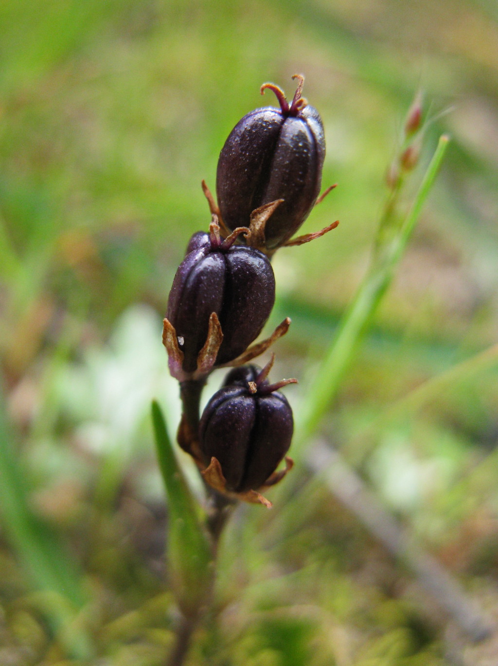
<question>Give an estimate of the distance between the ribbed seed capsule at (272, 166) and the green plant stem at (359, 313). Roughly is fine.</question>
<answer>~1 in.</answer>
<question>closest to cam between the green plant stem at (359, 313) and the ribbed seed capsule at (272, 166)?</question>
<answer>The ribbed seed capsule.</answer>
